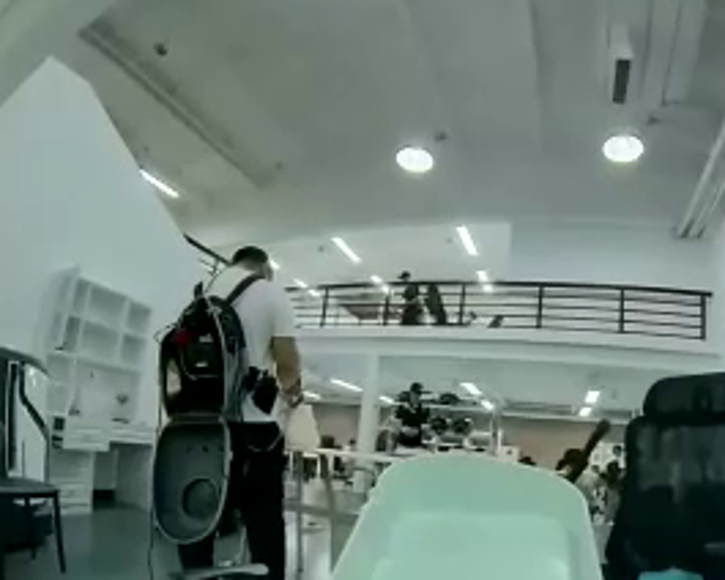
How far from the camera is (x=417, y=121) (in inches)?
227.68

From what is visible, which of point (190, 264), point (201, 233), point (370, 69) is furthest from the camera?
point (201, 233)

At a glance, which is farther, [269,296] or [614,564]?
[269,296]

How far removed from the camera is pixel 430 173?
250.63 inches

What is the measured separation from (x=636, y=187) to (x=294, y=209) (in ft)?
17.424

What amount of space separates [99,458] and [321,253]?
5080 millimetres

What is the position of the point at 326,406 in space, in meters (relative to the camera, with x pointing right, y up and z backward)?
(-0.603, -1.787, -6.443)

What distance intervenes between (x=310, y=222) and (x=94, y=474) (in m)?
5.129

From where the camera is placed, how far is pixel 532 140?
18.061ft

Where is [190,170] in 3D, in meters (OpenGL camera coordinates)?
(-2.854, 2.048, -7.215)

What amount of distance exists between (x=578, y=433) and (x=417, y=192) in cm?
447.9

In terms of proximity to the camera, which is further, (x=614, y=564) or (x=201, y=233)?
(x=201, y=233)

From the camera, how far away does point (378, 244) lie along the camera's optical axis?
286.23 inches

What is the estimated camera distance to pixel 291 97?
5.765 meters

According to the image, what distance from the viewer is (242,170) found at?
7115 mm

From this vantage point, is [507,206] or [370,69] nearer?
[370,69]

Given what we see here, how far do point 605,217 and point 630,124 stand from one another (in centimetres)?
146.5

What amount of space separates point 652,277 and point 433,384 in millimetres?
3636

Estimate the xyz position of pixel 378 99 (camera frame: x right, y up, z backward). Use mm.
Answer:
(143, 2485, -5594)

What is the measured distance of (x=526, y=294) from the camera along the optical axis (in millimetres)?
5708

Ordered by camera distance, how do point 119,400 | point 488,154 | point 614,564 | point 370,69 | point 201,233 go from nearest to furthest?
point 614,564 < point 119,400 < point 370,69 < point 488,154 < point 201,233

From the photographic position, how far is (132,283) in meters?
3.819

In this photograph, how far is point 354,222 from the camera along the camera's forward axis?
7082mm
